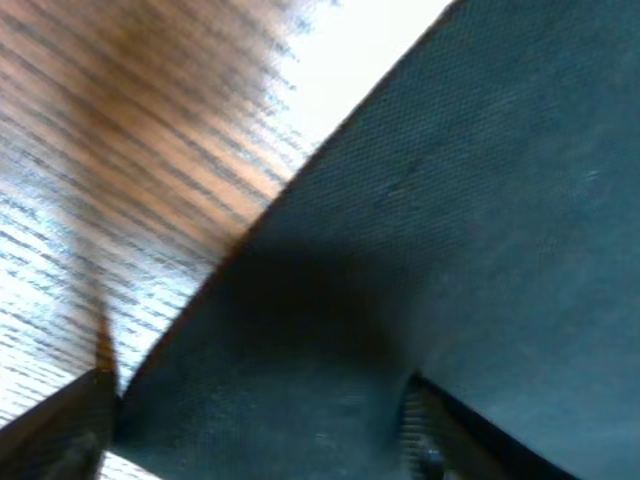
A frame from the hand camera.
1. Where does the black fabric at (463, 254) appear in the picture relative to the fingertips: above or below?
The black fabric at (463, 254) appears above the fingertips in the picture.
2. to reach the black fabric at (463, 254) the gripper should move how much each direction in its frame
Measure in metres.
To bring the fingertips to the black fabric at (463, 254), the gripper must move 0.043 m to the right, 0.030 m up and 0.009 m forward.
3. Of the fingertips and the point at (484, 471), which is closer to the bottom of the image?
The point at (484, 471) is closer to the bottom edge than the fingertips.
